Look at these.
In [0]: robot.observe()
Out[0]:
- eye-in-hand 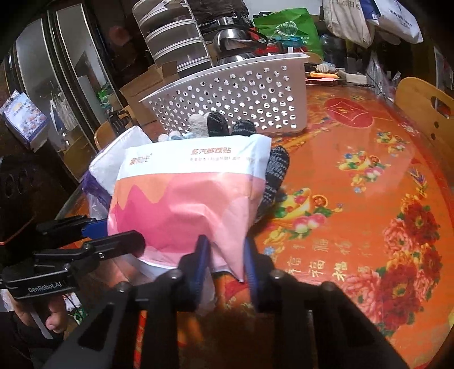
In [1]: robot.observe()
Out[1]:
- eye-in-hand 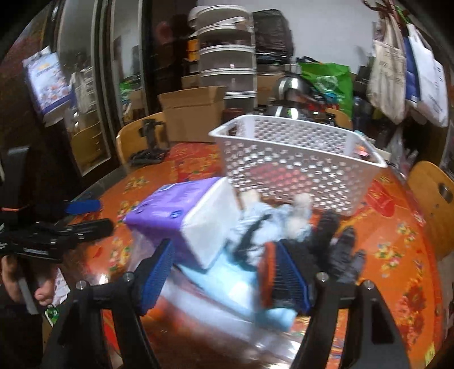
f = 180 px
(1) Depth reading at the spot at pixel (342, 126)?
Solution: 82.3 cm
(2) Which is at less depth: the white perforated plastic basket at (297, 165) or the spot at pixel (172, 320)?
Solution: the spot at pixel (172, 320)
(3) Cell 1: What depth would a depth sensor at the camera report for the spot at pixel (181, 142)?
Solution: 64.5 cm
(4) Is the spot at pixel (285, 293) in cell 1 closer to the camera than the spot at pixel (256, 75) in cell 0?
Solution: yes
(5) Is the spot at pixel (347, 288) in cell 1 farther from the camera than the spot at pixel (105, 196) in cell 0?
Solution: no
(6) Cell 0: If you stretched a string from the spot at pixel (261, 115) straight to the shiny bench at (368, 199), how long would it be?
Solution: 18.5 cm
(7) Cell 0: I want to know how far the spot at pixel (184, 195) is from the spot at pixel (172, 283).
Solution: 6.9 cm
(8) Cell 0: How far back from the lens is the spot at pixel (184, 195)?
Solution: 12.8 cm
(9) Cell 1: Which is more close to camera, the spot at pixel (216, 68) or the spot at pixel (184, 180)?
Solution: the spot at pixel (184, 180)
